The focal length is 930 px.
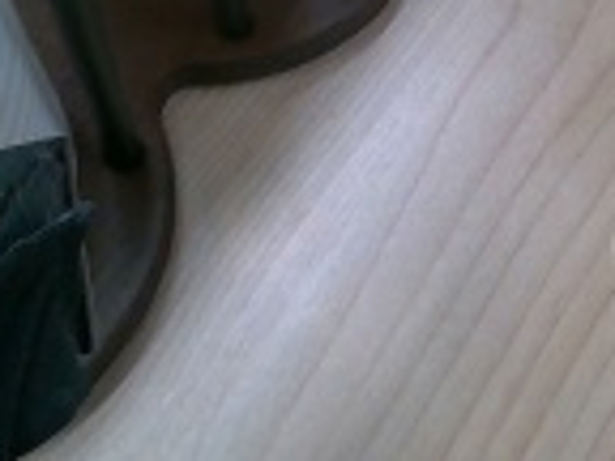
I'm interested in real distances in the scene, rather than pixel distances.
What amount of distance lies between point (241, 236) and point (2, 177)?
0.113 metres

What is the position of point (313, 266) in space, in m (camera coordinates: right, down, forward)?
(0.002, 0.007, 0.195)

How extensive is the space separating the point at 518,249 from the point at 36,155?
12.7 centimetres

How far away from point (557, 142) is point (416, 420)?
70 mm

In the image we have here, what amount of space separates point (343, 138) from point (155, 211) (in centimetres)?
4.4

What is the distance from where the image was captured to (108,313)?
0.592ft

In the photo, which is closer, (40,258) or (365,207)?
(40,258)

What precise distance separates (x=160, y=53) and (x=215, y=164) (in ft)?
0.087

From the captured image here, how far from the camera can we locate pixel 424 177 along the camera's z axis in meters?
0.202

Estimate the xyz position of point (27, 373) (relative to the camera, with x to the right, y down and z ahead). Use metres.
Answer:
(-0.023, 0.012, 0.084)

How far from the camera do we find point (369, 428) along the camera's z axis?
0.181 metres

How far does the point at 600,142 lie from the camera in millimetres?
204

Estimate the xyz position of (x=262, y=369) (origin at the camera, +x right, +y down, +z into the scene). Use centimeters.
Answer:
(-0.8, 2.7, 18.7)

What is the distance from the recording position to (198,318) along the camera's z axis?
0.626 feet

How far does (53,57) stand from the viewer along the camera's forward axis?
20.2 centimetres

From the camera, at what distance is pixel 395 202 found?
0.200 meters

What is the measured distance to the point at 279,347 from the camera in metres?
0.188

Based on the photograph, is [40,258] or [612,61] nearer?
[40,258]

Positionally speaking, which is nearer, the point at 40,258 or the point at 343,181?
the point at 40,258

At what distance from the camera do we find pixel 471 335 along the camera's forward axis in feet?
0.616

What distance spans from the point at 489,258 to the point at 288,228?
0.043 meters
